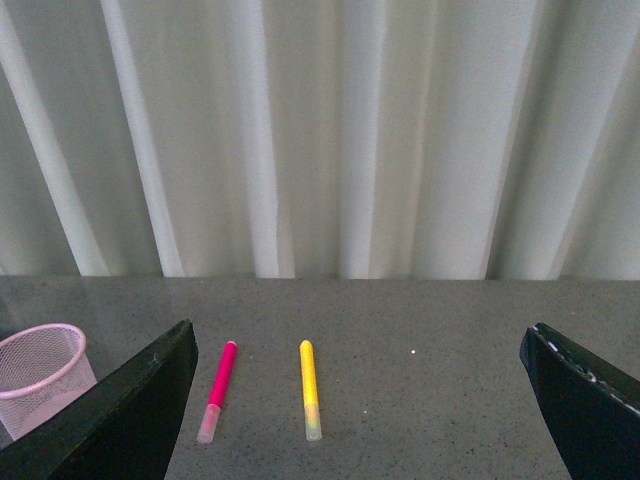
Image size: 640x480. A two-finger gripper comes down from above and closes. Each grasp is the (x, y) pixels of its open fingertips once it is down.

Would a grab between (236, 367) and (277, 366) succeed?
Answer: No

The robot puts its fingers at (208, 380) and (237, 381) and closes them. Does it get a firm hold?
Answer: Yes

